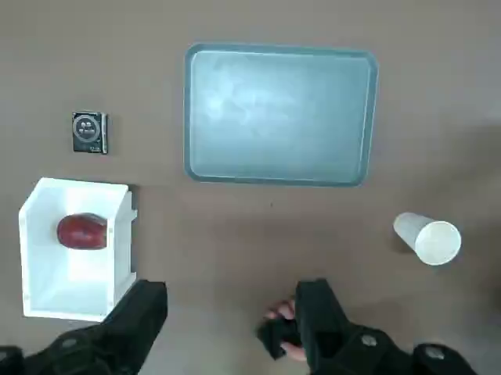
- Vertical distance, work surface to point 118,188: 0.058 metres
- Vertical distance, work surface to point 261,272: 0.000 metres
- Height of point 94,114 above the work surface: 0.023 metres
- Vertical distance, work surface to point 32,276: 0.097 metres
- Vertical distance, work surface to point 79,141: 0.021 metres
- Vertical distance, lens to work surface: 0.581 metres
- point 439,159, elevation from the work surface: 0.000 metres
